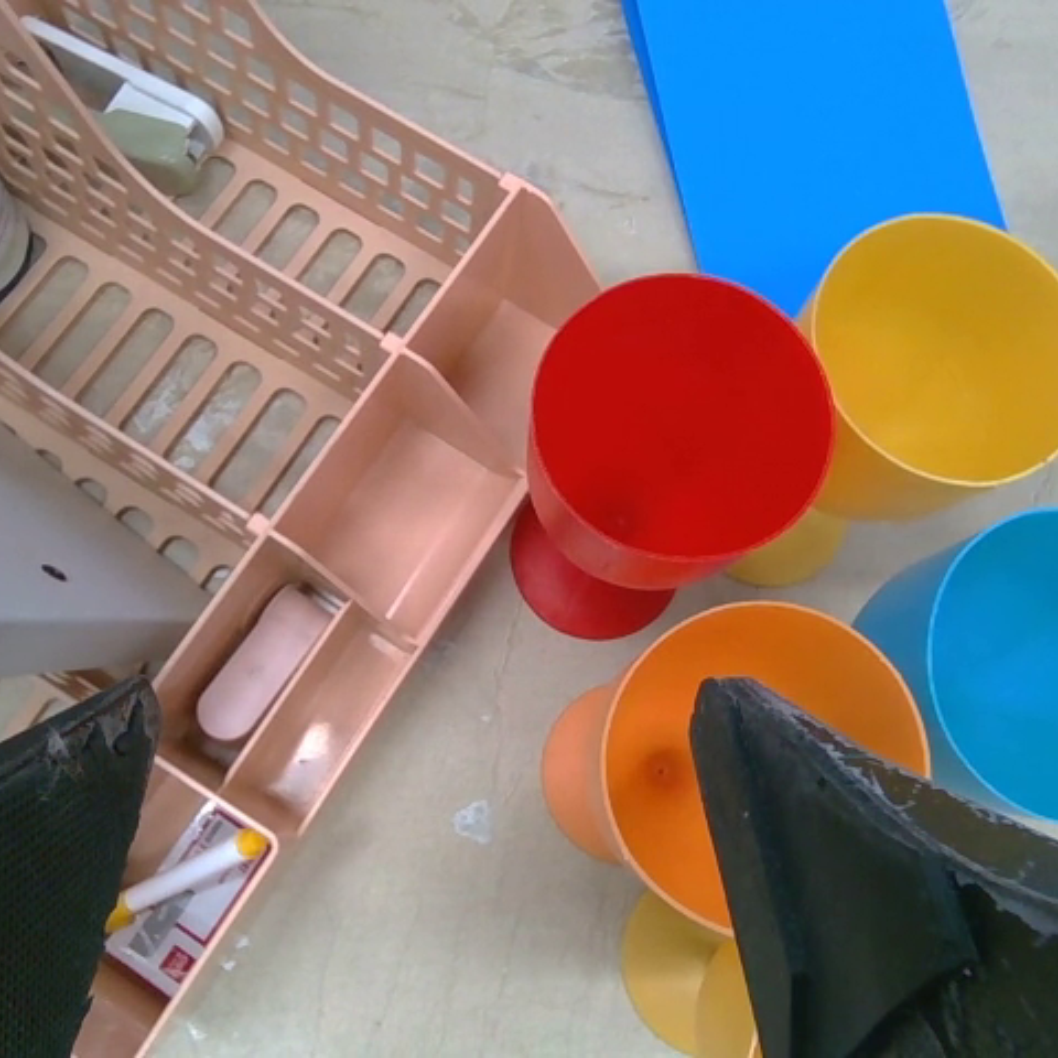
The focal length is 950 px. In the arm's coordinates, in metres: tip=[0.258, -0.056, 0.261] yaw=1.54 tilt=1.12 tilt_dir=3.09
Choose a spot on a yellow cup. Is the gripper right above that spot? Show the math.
Yellow cup: pixel (944, 325)
Going straight down, the gripper lands at: (436, 774)
Error right in the picture ≈ 0.162 m
Error up in the picture ≈ 0.139 m
Picture right, in the arm's axes = (cos(yaw), sin(yaw)) = (cos(1.54), sin(1.54)) = (0.031, 1.000)
Picture up, in the arm's axes = (-sin(yaw), cos(yaw)) = (-1.000, 0.031)
Move = error right × picture right + error up × picture up = 0.162 × (0.031, 1.000) + 0.139 × (-1.000, 0.031) = (-0.134, 0.166) m
New position = tip + move = (0.258, -0.056) + (-0.134, 0.166) = (0.124, 0.110) m
Length of the move = √((-0.134)² + 0.166²) = 0.213 m
Lined up (within 0.02 m)? 0.213 ≥ 0.02, so no
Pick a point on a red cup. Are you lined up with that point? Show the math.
Red cup: pixel (677, 452)
Going straight down, the gripper lands at: (436, 774)
Error right in the picture ≈ 0.078 m
Error up in the picture ≈ 0.100 m
Picture right, in the arm's axes = (cos(yaw), sin(yaw)) = (cos(1.54), sin(1.54)) = (0.031, 1.000)
Picture up, in the arm's axes = (-sin(yaw), cos(yaw)) = (-1.000, 0.031)
Move = error right × picture right + error up × picture up = 0.078 × (0.031, 1.000) + 0.100 × (-1.000, 0.031) = (-0.098, 0.081) m
New position = tip + move = (0.258, -0.056) + (-0.098, 0.081) = (0.160, 0.025) m
Length of the move = √((-0.098)² + 0.081²) = 0.127 m
Lined up (within 0.02 m)? 0.127 ≥ 0.02, so no
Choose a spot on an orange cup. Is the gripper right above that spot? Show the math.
Orange cup: pixel (640, 761)
Going straight down, the gripper lands at: (436, 774)
Error right in the picture ≈ 0.071 m
Error up in the picture ≈ 0.002 m
Picture right, in the arm's axes = (cos(yaw), sin(yaw)) = (cos(1.54), sin(1.54)) = (0.031, 1.000)
Picture up, in the arm's axes = (-sin(yaw), cos(yaw)) = (-1.000, 0.031)
Move = error right × picture right + error up × picture up = 0.071 × (0.031, 1.000) + 0.002 × (-1.000, 0.031) = (0.000, 0.071) m
New position = tip + move = (0.258, -0.056) + (0.000, 0.071) = (0.258, 0.015) m
Length of the move = √(0.000² + 0.071²) = 0.071 m
Lined up (within 0.02 m)? 0.071 ≥ 0.02, so no
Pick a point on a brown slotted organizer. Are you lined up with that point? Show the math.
Brown slotted organizer: pixel (256, 351)
Going straight down, the gripper lands at: (436, 774)
Error right in the picture ≈ -0.086 m
Error up in the picture ≈ 0.182 m
Picture right, in the arm's axes = (cos(yaw), sin(yaw)) = (cos(1.54), sin(1.54)) = (0.031, 1.000)
Picture up, in the arm's axes = (-sin(yaw), cos(yaw)) = (-1.000, 0.031)
Move = error right × picture right + error up × picture up = -0.086 × (0.031, 1.000) + 0.182 × (-1.000, 0.031) = (-0.185, -0.080) m
New position = tip + move = (0.258, -0.056) + (-0.185, -0.080) = (0.073, -0.136) m
Length of the move = √((-0.185)² + (-0.080)²) = 0.202 m
Lined up (within 0.02 m)? 0.202 ≥ 0.02, so no
